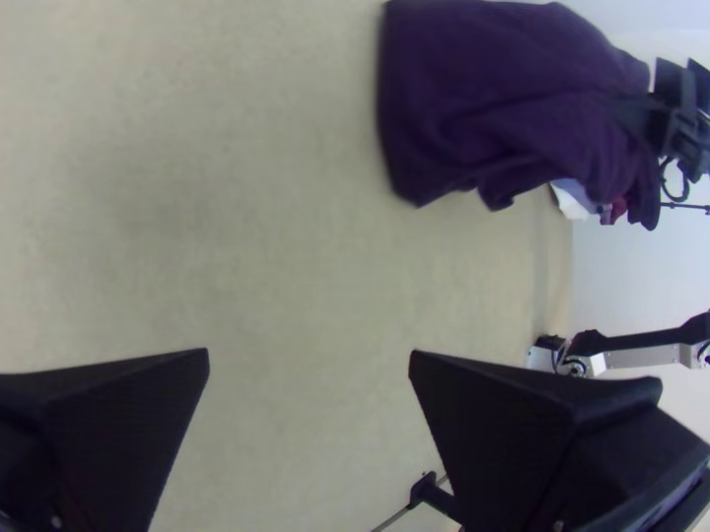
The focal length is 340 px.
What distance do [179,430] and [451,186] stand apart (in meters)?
0.275

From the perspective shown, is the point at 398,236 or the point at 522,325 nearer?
the point at 398,236

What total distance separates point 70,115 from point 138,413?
7.44 inches

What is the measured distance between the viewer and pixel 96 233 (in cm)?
15.5

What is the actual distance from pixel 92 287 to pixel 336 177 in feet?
0.629

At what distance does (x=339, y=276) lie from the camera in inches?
10.58

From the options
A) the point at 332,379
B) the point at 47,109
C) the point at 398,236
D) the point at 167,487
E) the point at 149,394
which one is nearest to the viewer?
the point at 149,394

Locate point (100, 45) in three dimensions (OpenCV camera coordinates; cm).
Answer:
(-15.6, -14.5, 13.7)

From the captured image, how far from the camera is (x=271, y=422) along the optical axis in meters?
0.238

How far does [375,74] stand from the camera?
0.279 metres

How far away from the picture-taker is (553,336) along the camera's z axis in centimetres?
57.1

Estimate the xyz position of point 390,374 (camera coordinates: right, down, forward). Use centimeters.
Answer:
(3.7, 10.4, 31.6)

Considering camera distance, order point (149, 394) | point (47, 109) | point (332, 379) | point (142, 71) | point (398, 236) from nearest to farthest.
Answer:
1. point (149, 394)
2. point (47, 109)
3. point (142, 71)
4. point (332, 379)
5. point (398, 236)

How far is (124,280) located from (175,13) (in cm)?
19.0

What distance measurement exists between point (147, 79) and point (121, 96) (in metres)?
0.020

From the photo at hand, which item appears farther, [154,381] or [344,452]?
[344,452]

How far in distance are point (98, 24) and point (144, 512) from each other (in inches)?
10.32

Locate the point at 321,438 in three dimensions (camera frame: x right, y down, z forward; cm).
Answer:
(-2.5, 15.2, 27.0)

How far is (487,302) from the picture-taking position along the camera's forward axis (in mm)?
426

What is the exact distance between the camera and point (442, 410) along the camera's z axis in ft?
0.290

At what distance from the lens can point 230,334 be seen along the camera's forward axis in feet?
0.704

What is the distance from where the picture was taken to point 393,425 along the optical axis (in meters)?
0.329

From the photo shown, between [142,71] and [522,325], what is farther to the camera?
[522,325]
